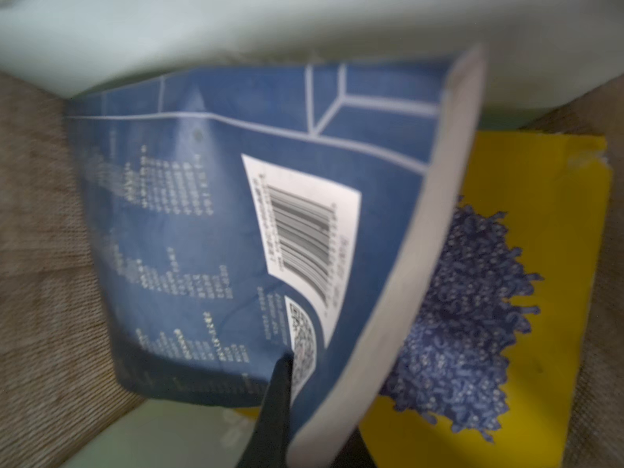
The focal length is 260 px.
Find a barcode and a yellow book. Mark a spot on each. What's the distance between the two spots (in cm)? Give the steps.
Barcode: pixel (302, 217), depth: about 6.6 cm
Yellow book: pixel (470, 408), depth: about 11.3 cm
Gap across the image: about 10.2 cm
Depth gap = 11.3 - 6.6 = 4.7 cm
Total distance = sqrt(gap across the image^2 + depth gap^2) = sqrt(10.2^2 + 4.7^2) = 11.2 cm
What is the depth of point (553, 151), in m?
0.10
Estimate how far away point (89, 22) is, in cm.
6.8
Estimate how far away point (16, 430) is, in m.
0.10
